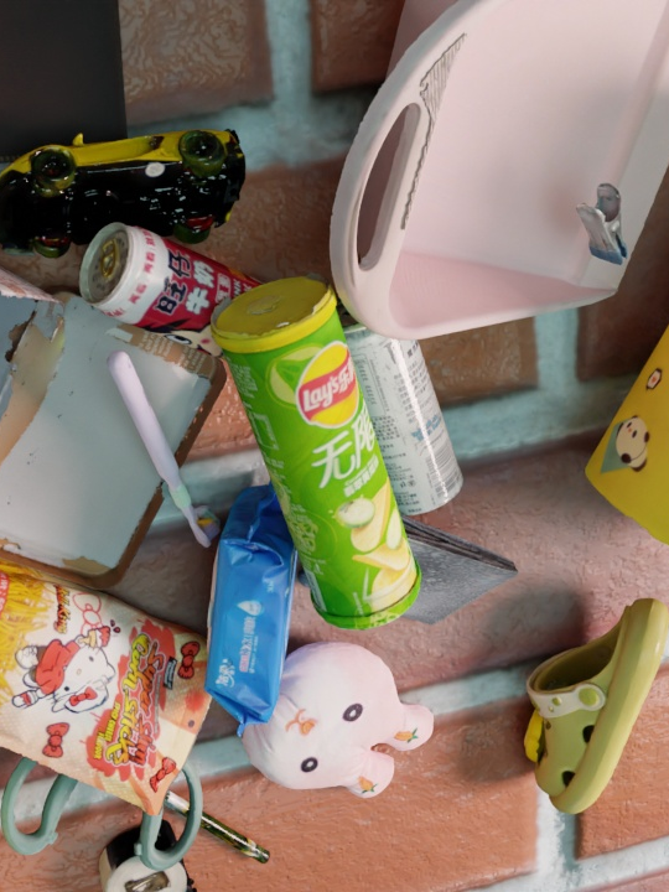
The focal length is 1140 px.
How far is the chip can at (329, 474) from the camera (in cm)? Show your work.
Edges: (261, 284), (390, 621)
Actual size parallel to the image plane ≈ 21.4 cm
Size in pixels = √((390 − 261)² + (621 − 284)²) = 361 px
Distance = focal length × actual size ÷ size in pixels = 1140 × 21.4 ÷ 361 = 67.6 cm
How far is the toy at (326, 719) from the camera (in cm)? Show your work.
Edges: (286, 657), (427, 741)
Actual size parallel to the image plane ≈ 12.1 cm
Size in pixels = √((427 − 286)² + (741 − 657)²) = 164 px
Distance = focal length × actual size ÷ size in pixels = 1140 × 12.1 ÷ 164 = 84.1 cm
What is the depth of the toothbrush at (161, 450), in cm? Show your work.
Edges: (111, 355), (211, 543)
Actual size parallel to the image plane ≈ 13.1 cm
Size in pixels = √((211 − 111)² + (543 − 355)²) = 213 px
Distance = focal length × actual size ÷ size in pixels = 1140 × 13.1 ÷ 213 = 70.1 cm
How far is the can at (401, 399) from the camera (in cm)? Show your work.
Edges: (342, 306), (409, 516)
Actual size parallel to the image plane ≈ 14.4 cm
Size in pixels = √((409 − 342)² + (516 − 306)²) = 220 px
Distance = focal length × actual size ÷ size in pixels = 1140 × 14.4 ÷ 220 = 74.6 cm
